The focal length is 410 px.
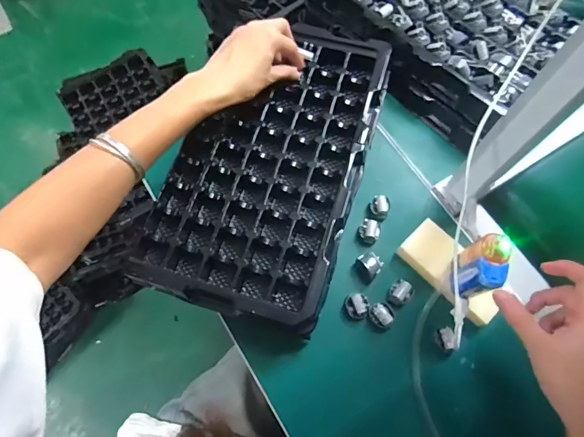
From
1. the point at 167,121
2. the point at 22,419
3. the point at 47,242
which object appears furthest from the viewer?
the point at 167,121

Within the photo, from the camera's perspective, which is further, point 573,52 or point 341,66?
point 341,66

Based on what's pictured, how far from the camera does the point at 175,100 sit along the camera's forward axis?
39.3cm

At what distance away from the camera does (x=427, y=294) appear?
0.457 metres

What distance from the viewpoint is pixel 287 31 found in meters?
0.473

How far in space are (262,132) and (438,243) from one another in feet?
0.779

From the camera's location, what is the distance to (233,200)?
45.1 cm

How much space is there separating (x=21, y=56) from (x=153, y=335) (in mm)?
1255

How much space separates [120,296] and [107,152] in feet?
3.050

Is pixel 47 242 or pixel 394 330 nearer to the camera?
pixel 47 242

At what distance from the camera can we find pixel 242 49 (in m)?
0.425

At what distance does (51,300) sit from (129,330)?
0.707ft

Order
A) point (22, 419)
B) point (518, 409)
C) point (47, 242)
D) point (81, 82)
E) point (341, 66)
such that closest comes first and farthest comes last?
1. point (22, 419)
2. point (47, 242)
3. point (518, 409)
4. point (341, 66)
5. point (81, 82)

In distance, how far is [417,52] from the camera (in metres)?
0.511

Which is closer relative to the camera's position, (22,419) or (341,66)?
(22,419)

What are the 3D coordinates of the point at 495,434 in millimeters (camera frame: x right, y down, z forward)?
(209, 222, 421)

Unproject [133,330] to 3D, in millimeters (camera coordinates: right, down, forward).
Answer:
(-448, 316, 1158)

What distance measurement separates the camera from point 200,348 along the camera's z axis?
116.1 centimetres

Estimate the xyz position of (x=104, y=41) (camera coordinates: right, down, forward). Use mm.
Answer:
(-778, -735, 1703)

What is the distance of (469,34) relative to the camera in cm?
52.6

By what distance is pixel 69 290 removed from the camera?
1087 mm

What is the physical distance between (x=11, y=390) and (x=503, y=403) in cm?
44.8

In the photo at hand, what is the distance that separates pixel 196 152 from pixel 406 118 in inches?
10.89
